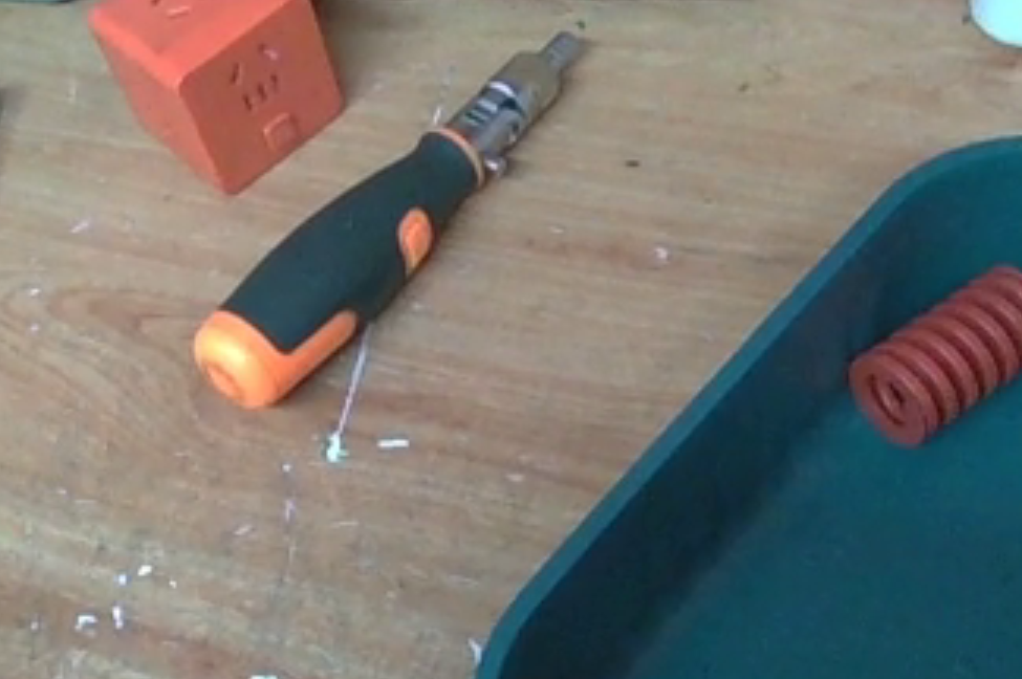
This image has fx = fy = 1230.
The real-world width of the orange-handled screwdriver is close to 1.2 inches.
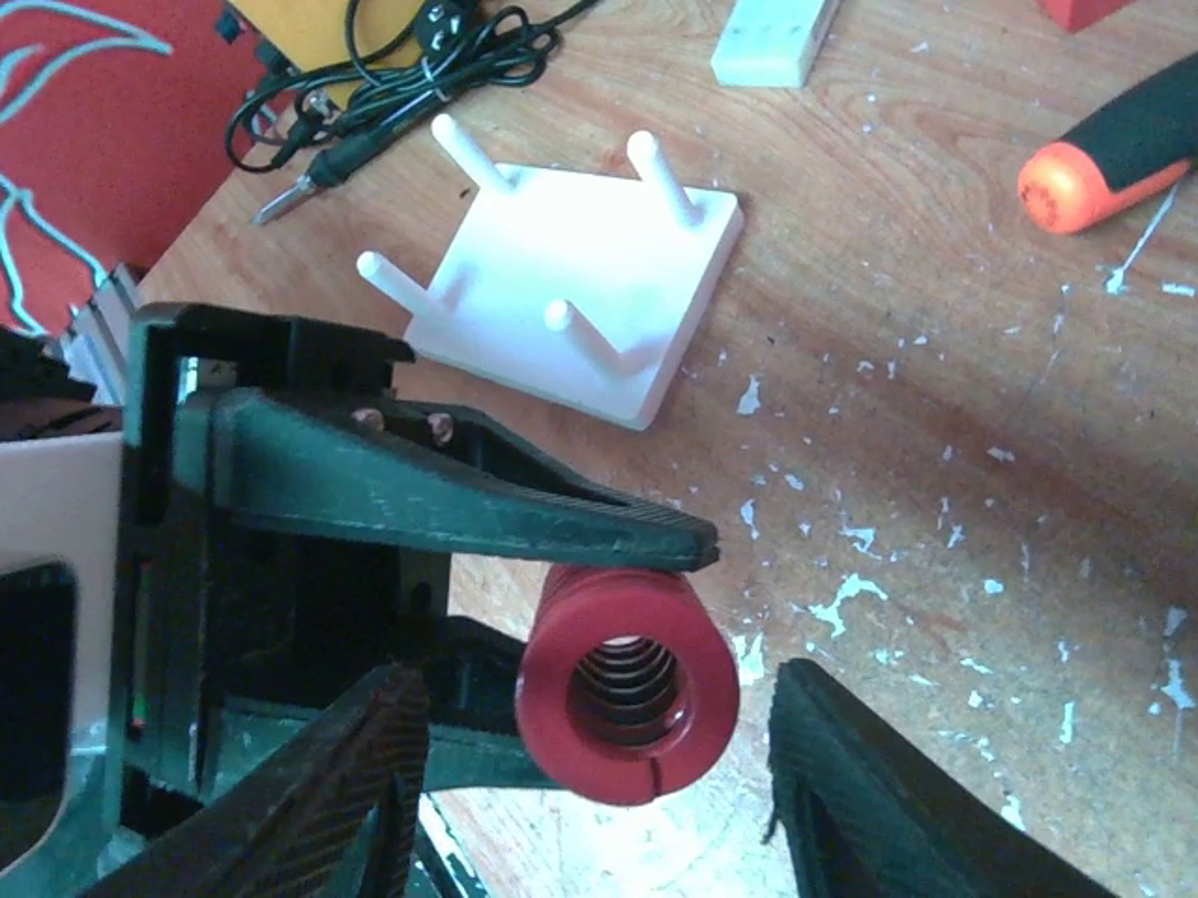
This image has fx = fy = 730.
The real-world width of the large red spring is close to 1.2 inches.
